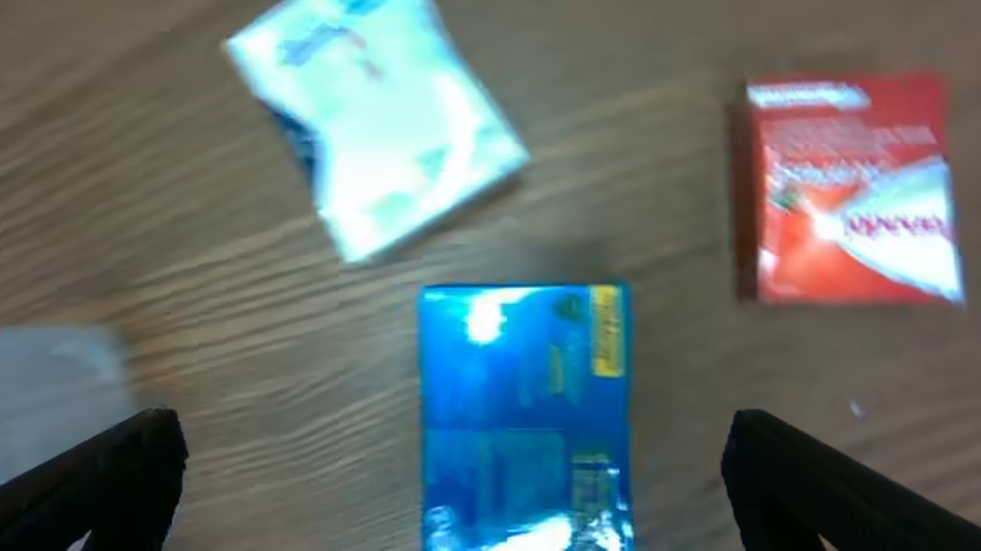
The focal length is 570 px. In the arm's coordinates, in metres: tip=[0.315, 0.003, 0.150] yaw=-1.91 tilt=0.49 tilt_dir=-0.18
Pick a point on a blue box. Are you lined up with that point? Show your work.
Blue box: pixel (523, 343)
Where the gripper would land: (475, 340)
Error right in the picture ≈ 0.019 m
Error up in the picture ≈ -0.001 m
Picture right, in the arm's axes = (cos(yaw), sin(yaw)) = (cos(-1.91), sin(-1.91)) = (-0.333, -0.943)
Picture up, in the arm's axes = (-sin(yaw), cos(yaw)) = (0.943, -0.333)
Move = error right * picture right + error up * picture up = 0.019 * (-0.333, -0.943) + (-0.001) * (0.943, -0.333) = (-0.007, -0.018) m
New position = tip + move = (0.315, 0.003) + (-0.007, -0.018) = (0.308, -0.015) m
Distance to move = sqrt((-0.007)^2 + (-0.018)^2) = 0.019 m
Lined up (within 0.02 m)? 0.019 < 0.02, so yes
